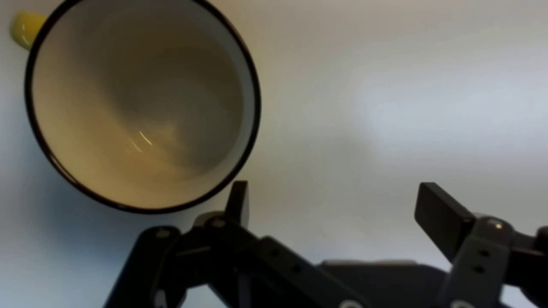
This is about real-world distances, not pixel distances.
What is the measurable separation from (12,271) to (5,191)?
6.1 centimetres

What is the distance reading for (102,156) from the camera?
16.5 centimetres

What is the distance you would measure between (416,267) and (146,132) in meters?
0.181

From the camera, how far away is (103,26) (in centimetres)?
14.5

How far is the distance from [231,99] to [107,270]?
0.160m

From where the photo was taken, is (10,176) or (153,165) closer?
(153,165)

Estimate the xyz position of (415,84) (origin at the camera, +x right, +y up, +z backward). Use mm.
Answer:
(99, 51, -222)

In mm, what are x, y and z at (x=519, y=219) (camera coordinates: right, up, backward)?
(186, -49, -240)

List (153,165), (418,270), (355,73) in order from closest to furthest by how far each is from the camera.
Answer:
(418,270), (153,165), (355,73)

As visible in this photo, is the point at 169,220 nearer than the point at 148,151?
No

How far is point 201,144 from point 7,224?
15.5 cm

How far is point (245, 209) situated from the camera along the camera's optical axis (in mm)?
137

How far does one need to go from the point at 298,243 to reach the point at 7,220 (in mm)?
212

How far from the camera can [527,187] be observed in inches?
9.33

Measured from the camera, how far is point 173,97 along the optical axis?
0.210 meters

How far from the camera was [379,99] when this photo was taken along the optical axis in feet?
0.732

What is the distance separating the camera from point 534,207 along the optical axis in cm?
24.0

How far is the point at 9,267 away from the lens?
0.762 ft

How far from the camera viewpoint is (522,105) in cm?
22.7

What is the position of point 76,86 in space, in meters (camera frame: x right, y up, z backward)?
(-0.098, 0.034, -0.154)

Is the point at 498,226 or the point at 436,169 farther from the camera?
the point at 436,169

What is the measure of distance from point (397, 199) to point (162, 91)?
18.5 centimetres

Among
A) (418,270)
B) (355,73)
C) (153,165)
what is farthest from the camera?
(355,73)
